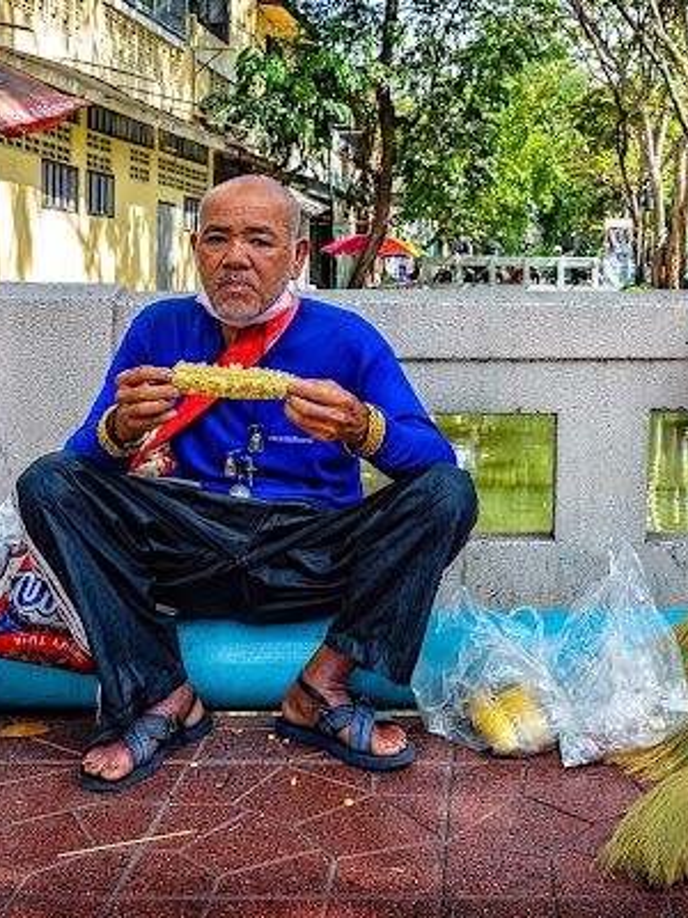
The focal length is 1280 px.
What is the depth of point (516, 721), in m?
3.027
